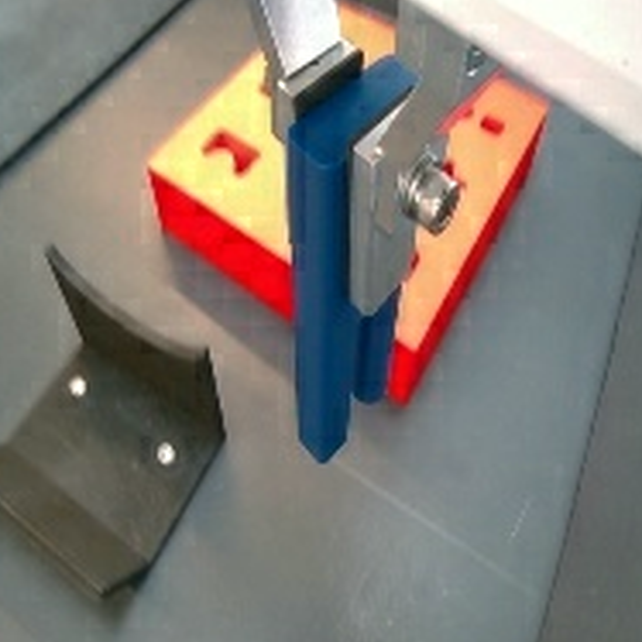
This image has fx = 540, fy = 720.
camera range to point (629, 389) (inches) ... 14
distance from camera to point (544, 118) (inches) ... 17
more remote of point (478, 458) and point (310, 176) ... point (478, 458)
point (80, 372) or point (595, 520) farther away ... point (80, 372)
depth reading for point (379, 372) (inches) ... 8
